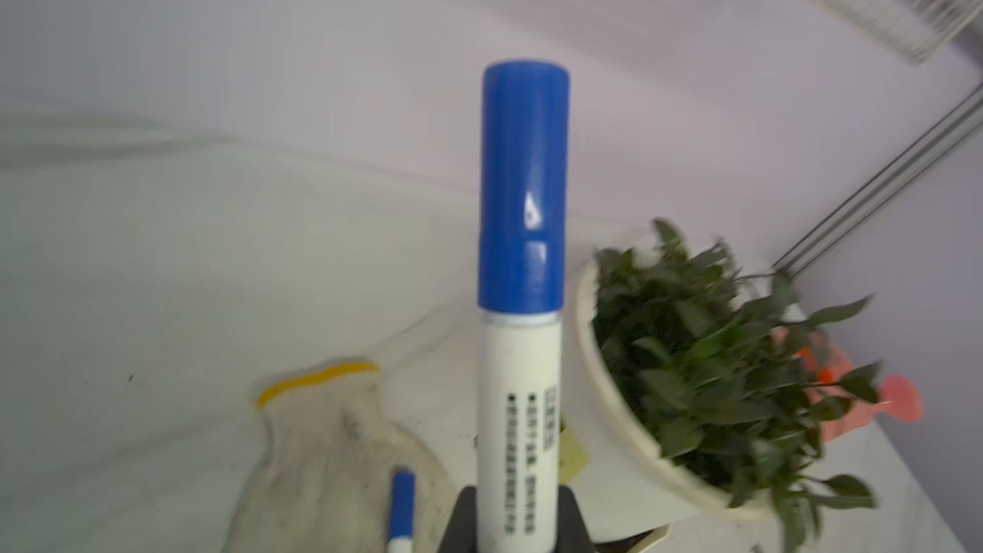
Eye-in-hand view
Is the potted plant @ x=713, y=362 nearer the camera than the dirty white knitted glove @ x=308, y=532, or is it the reverse? Use a full sentence. -> For the potted plant @ x=713, y=362 versus the dirty white knitted glove @ x=308, y=532, closer to the camera is the potted plant.
